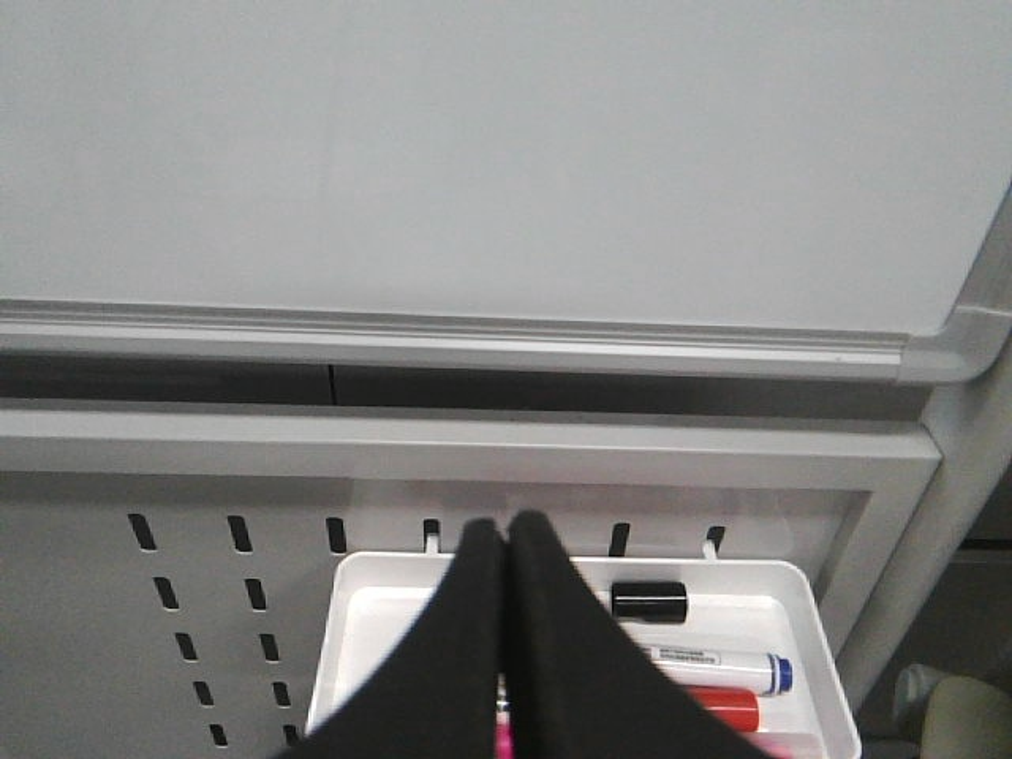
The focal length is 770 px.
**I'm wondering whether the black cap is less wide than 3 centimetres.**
yes

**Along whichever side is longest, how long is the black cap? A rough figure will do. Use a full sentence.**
The estimated length of the black cap is 3 centimetres.

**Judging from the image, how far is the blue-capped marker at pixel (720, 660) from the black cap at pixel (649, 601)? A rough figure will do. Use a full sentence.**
A string stretched from the blue-capped marker to the black cap would measure 3 centimetres.

